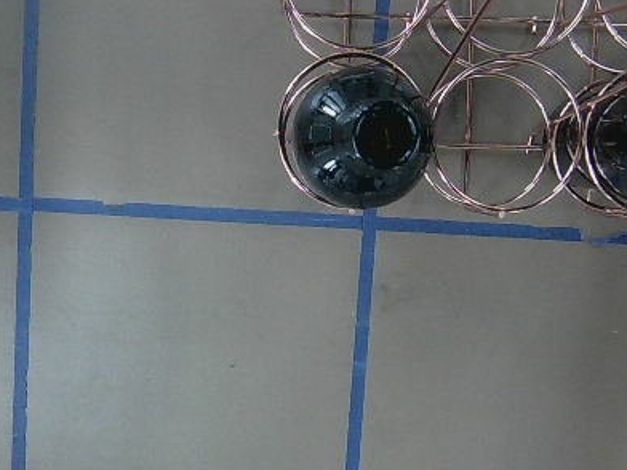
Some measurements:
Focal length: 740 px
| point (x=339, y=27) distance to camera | 51.8 cm |
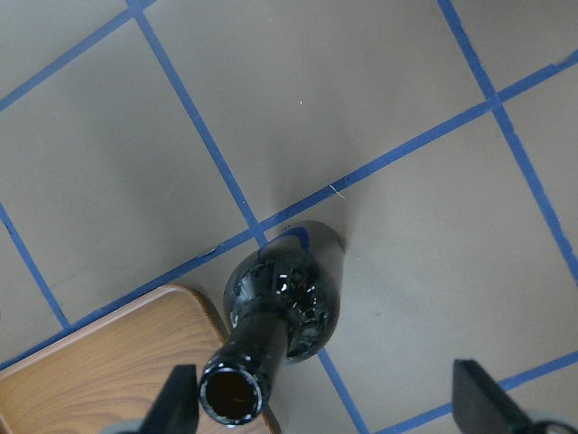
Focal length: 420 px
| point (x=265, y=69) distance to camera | 38.7 cm |
